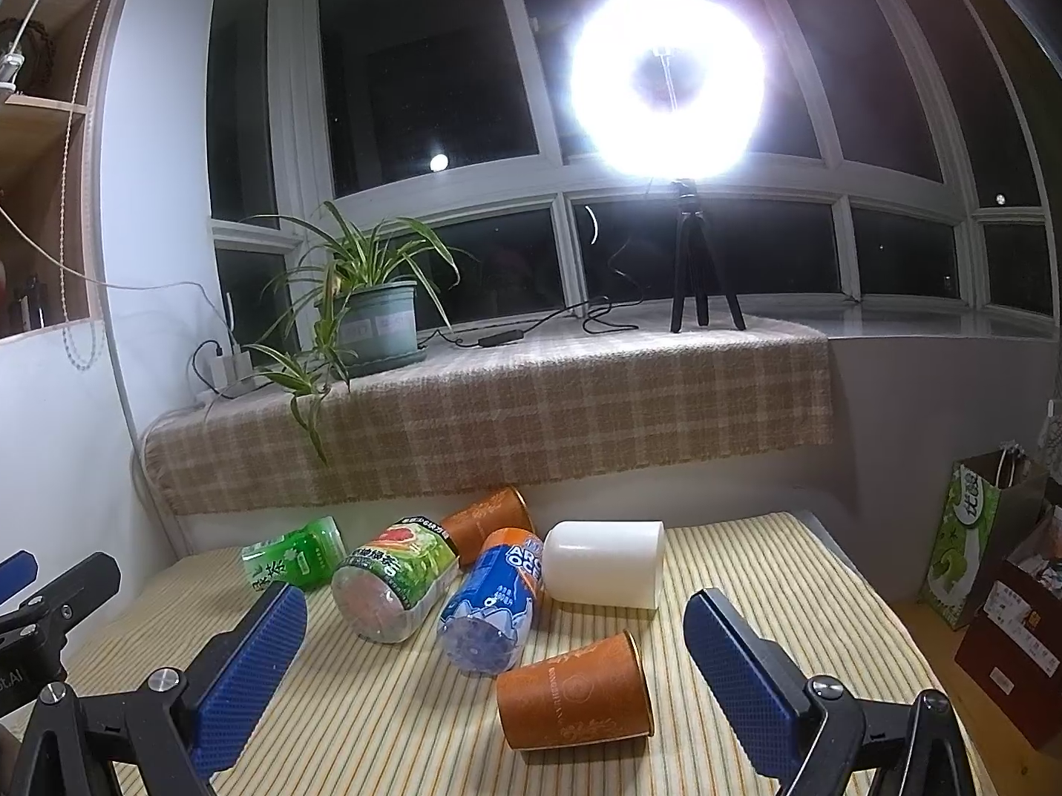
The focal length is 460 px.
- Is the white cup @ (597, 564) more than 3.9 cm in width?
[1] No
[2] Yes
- 2
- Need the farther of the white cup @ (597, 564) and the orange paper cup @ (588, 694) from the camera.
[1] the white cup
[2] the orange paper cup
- 1
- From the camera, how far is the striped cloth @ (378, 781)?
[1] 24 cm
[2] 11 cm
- 1
